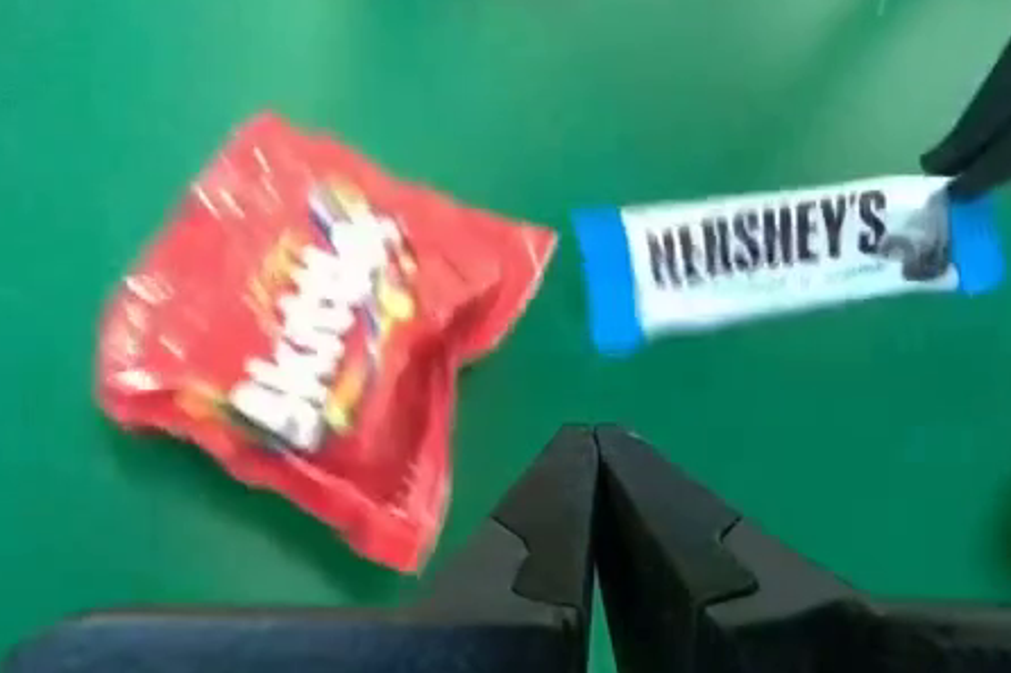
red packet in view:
Yep
